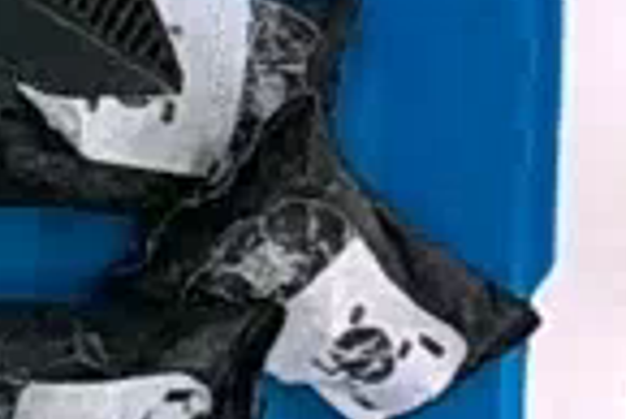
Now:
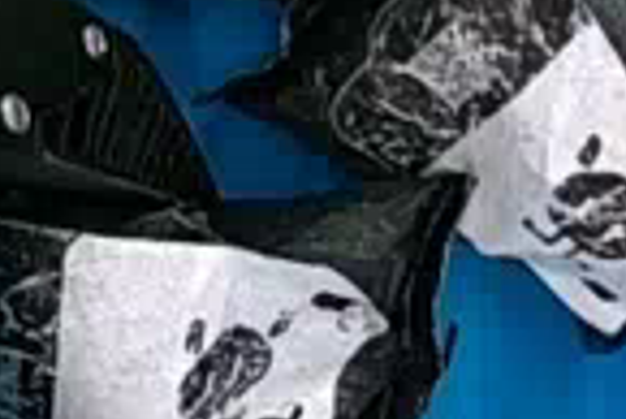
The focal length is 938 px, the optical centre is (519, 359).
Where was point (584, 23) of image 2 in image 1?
[352, 237]
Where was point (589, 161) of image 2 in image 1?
[356, 321]
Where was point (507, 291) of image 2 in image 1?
[292, 402]
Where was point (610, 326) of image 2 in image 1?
out of view
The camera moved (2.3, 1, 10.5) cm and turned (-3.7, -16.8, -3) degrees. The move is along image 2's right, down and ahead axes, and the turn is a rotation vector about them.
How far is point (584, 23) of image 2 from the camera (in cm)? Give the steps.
In image 1: (352, 237)
Lens distortion: small
Without the rotation = (352, 237) rotated by (3.7, 16.8, 3) degrees = (637, 174)
Disparity in y = 174 - 23 = 151 px
Pixels from centre = 174 - 359 = -185 px
Depth = (focal length * move down - pixels from centre * move ahead) / disparity = (938 * 1 - (-185) * 10.5) / 151 = (938 - (-1942.5)) / 151 = 2880.5 / 151 = 19.1 cm
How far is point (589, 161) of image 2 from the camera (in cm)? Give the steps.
In image 1: (356, 321)
Lens distortion: small
Without the rotation = (356, 321) rotated by (3.7, 16.8, 3) degrees = (637, 259)
Disparity in y = 259 - 161 = 98 px
Pixels from centre = 259 - 359 = -100 px
Depth = (focal length * move down - pixels from centre * move ahead) / disparity = (938 * 1 - (-100) * 10.5) / 98 = (938 - (-1050)) / 98 = 1988 / 98 = 20.3 cm
